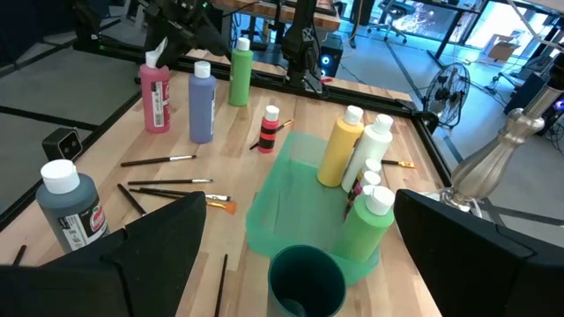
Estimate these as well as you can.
Input: Report fingertip-to-yellow bottle at (347, 128) range.
Output: 38.4 cm
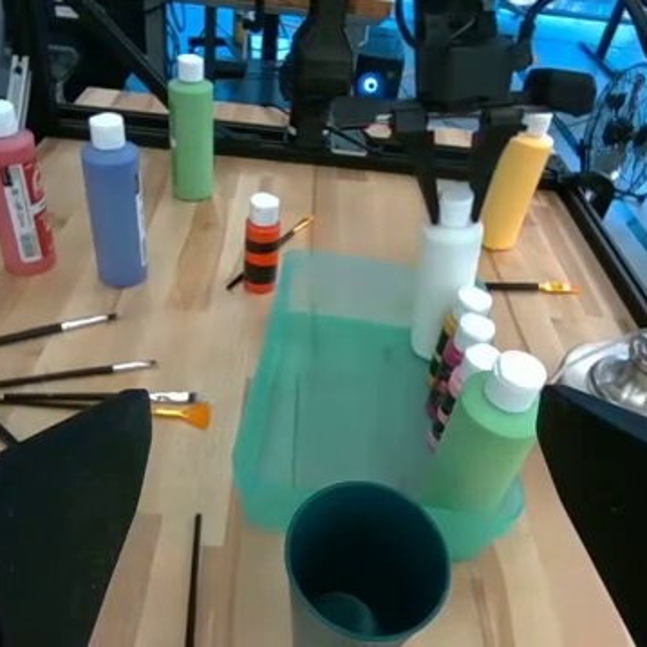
Input: Report fingertip-to-dark green cup at (365, 550) range.
Output: 26.4 cm
